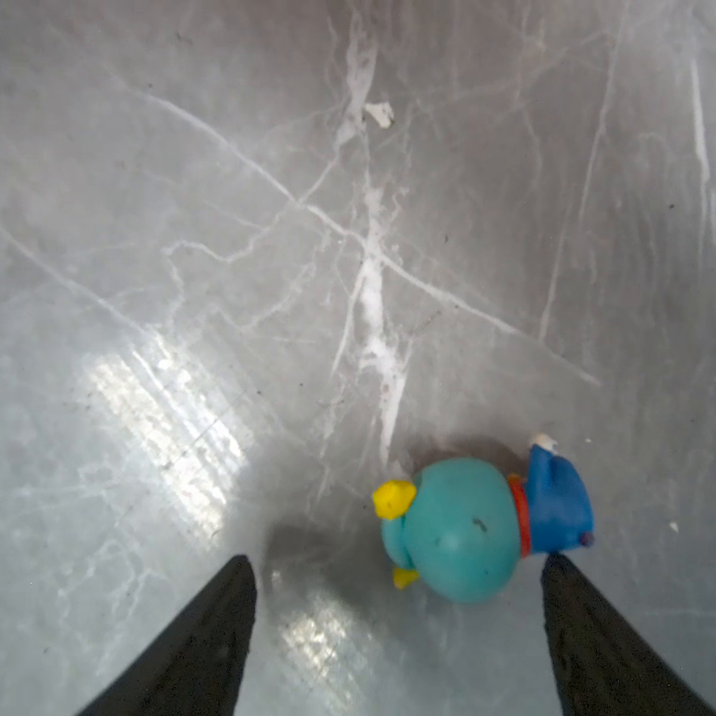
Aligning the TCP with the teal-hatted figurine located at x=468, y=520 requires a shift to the right.
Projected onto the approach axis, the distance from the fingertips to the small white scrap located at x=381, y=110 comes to 58 mm.
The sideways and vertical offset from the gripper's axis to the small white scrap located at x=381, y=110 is 6 mm to the left and 93 mm up.
